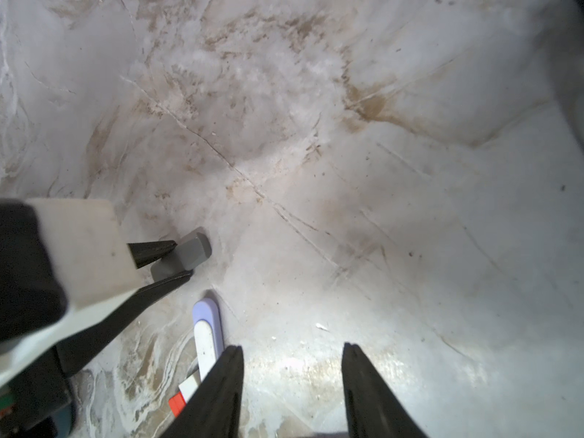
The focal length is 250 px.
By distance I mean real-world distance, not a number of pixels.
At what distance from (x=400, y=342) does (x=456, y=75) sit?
0.124 metres

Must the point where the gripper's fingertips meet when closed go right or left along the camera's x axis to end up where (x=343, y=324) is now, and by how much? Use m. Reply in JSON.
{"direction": "right", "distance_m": 0.027}

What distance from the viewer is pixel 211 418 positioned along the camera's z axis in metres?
0.063

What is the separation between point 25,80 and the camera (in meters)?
0.263

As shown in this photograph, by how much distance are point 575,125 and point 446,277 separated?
0.250 feet

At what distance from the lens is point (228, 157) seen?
16.5 cm

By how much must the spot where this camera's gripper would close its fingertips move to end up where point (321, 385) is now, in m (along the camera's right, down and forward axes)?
(0.016, 0.040, 0.048)

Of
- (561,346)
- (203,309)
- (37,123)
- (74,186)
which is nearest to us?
(561,346)

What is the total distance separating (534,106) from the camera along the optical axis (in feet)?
0.339

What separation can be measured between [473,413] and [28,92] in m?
0.445

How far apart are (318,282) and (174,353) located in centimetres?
13.0

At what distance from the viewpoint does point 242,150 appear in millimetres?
160

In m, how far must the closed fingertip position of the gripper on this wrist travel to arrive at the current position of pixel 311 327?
0.051

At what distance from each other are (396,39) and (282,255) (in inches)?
4.88

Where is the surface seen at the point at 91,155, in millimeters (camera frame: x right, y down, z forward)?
(-180, -53, 222)

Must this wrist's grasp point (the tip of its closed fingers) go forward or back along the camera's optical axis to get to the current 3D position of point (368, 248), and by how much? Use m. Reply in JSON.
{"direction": "forward", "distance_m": 0.036}

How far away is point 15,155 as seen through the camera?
275 mm

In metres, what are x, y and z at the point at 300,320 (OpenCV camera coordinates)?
(0.005, 0.056, 0.147)

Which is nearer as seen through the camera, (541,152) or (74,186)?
(541,152)

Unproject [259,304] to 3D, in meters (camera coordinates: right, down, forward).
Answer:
(-0.021, 0.051, 0.158)

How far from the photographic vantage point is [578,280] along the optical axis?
9.9 centimetres

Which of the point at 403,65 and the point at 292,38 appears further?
the point at 292,38

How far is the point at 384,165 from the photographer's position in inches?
5.01

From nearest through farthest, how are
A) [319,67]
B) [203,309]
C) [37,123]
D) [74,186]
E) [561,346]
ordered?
[561,346] < [319,67] < [203,309] < [74,186] < [37,123]

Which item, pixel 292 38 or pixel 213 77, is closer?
pixel 292 38

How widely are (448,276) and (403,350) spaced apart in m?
0.042

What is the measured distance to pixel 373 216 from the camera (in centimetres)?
13.0
